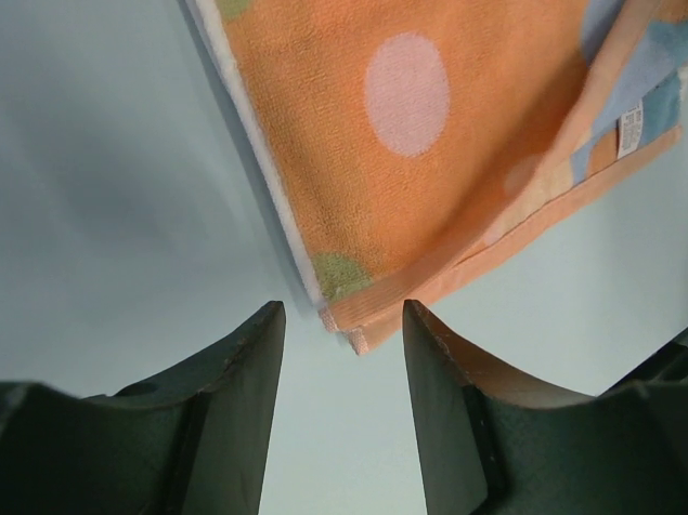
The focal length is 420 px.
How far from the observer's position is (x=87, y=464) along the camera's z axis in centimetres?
4.3

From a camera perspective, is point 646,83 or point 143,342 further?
point 646,83

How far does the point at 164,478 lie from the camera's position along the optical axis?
0.193ft

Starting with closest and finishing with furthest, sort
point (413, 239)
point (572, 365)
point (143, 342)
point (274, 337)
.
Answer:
point (274, 337), point (143, 342), point (413, 239), point (572, 365)

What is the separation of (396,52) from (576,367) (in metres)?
0.247

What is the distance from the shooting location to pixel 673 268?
0.307 metres

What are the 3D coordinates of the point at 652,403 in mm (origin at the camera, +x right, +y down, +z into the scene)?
(25, 12, 34)

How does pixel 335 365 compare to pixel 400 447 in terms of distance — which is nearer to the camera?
pixel 335 365

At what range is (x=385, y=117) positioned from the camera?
163 mm

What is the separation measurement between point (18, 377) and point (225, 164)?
3.90 inches

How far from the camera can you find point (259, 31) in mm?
136

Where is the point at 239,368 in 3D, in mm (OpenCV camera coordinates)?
(-22, 23, 88)

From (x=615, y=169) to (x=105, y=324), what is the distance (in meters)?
0.270

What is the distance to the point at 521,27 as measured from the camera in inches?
7.12

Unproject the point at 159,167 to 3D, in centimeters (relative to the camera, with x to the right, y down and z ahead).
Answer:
(-6.1, -3.0, 14.0)

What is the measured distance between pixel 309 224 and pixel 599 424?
0.439ft

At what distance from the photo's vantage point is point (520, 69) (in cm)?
18.7

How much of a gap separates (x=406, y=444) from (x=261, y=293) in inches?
5.17

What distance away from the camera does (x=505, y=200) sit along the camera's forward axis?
199 millimetres

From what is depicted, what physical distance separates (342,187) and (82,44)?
0.092 meters

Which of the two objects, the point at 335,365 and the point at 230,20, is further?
the point at 335,365

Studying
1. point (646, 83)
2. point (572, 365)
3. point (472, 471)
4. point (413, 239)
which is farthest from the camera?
point (572, 365)

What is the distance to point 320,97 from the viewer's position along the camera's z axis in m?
0.149
